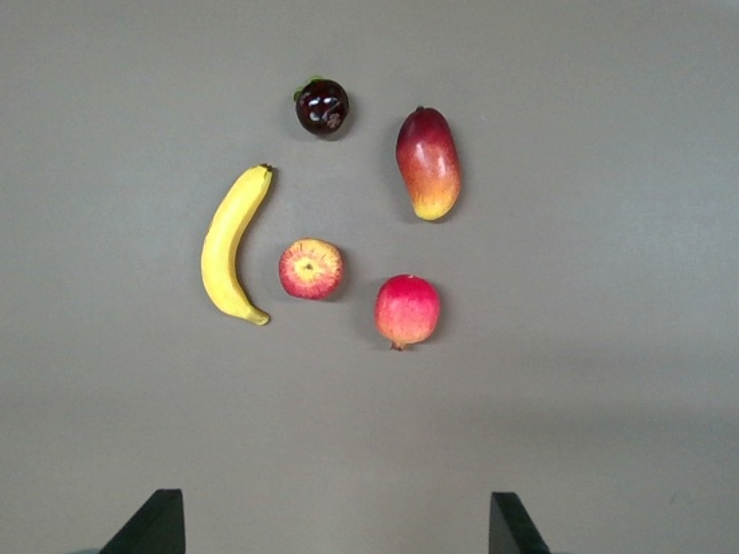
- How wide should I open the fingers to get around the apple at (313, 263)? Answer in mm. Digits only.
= 71
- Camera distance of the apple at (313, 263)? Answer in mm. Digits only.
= 580
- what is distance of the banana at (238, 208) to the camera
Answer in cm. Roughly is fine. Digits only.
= 61
